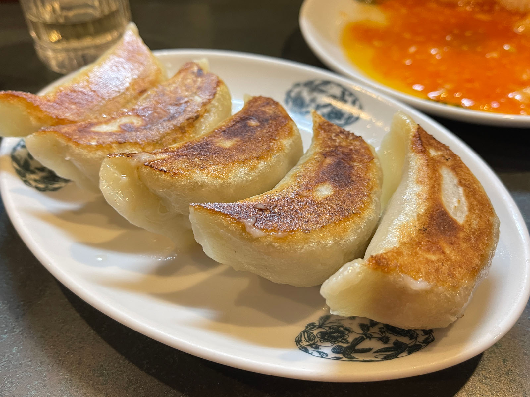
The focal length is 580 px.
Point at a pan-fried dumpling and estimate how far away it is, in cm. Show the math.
Pixel: (420, 240)
Endpoints: (392, 323), (453, 153)
Size in the image = sqrt((453 - 392)**2 + (323 - 153)**2) = 181 px
Actual size ~ 7.5 cm
Distance = focal length * actual size / size in the image = 580 * 7.5 / 181 = 24.0 cm
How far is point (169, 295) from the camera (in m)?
0.26
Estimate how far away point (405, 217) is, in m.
0.25
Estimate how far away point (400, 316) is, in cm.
23.5
